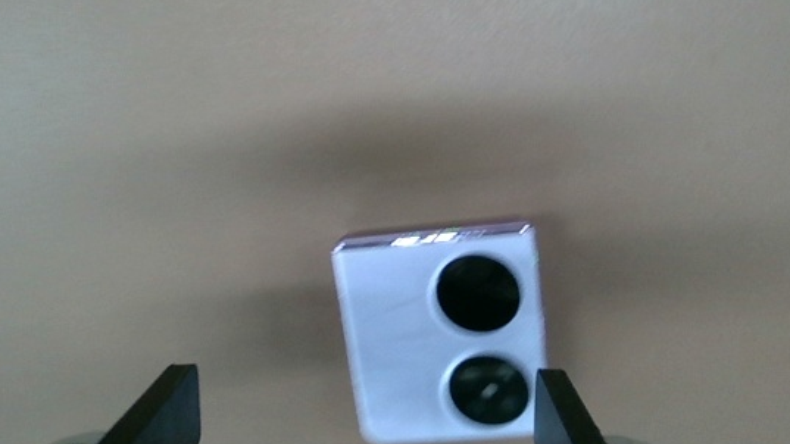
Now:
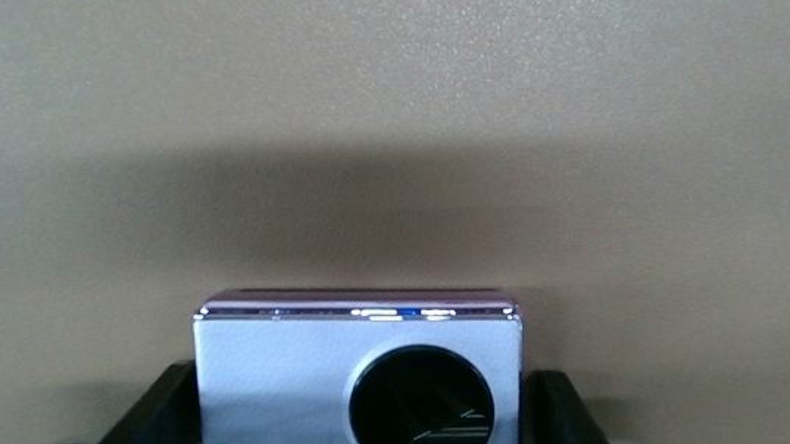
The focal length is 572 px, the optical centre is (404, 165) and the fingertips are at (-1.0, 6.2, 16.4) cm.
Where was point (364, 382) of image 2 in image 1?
[440, 279]
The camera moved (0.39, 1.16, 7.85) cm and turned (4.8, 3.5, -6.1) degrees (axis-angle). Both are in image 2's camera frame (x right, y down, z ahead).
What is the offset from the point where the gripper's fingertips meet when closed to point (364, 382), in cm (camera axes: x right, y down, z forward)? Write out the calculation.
In image 1: (440, 279)
Lens distortion: small
Corrected for the turn = (440, 279) rotated by (-4.8, -3.5, 6.1) degrees = (390, 331)
Disparity in y = 331 - 382 = -51 px
Pixels from centre = 331 - 165 = 166 px
Depth = (focal length · move down - pixels from centre · move ahead) / disparity = (572 · 1.16 - 166 · 7.85) / (-51) = (663.52 - 1303.1) / (-51) = -639.58 / (-51) = 12.5 cm
Right of the camera = (x - centre x) · depth / focal length = (364 - 404) · 12.5 / 572 = -0.9 cm
Down from the camera = (y - centre y) · depth / focal length = (382 - 165) · 12.5 / 572 = 4.7 cm
Offset = (right, down, depth) - fingertips = (-0.9, 4.7, 12.5) - (-1.0, 6.2, 16.4) = (0.1, -1.5, -3.9) cm
Would closing now pinch that exact spot? maybe
